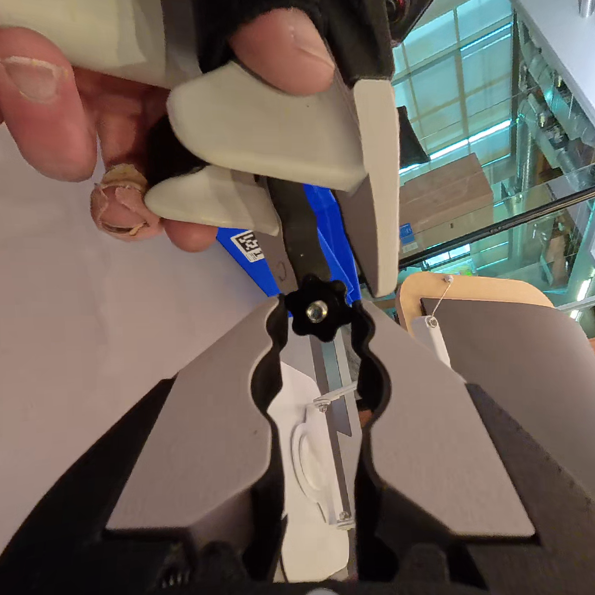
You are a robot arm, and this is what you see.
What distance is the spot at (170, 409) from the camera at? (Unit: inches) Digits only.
3.3

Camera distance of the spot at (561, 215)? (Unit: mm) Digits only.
4803

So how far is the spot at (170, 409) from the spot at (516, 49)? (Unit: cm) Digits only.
641.8

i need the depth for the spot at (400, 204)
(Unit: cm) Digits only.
406.9

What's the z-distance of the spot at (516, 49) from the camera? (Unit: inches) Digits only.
199.8

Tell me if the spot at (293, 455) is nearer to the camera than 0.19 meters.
nope

